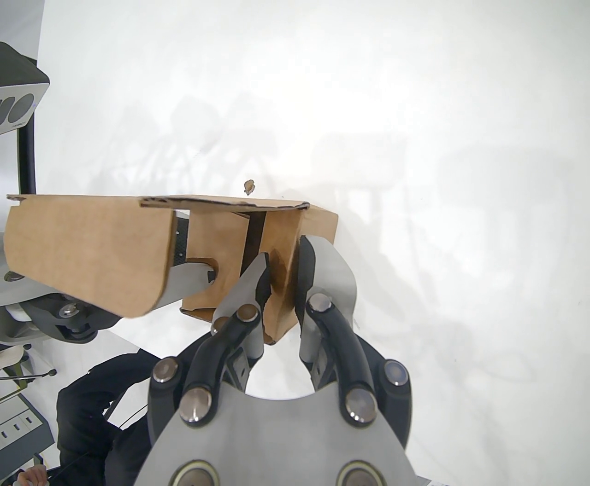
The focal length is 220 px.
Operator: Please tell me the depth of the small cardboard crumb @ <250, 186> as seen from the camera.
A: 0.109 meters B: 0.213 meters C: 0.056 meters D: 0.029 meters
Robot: B
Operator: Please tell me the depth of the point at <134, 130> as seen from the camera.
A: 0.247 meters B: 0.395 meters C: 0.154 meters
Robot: A
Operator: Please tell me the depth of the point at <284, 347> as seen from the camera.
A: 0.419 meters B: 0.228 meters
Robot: B
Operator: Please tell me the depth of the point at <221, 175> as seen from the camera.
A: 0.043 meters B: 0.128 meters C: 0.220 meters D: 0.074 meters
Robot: C
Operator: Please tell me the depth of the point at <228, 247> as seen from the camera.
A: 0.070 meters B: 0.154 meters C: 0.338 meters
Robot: B
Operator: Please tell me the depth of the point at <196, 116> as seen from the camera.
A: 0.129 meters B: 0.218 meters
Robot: B
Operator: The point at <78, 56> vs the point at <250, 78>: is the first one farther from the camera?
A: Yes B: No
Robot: A
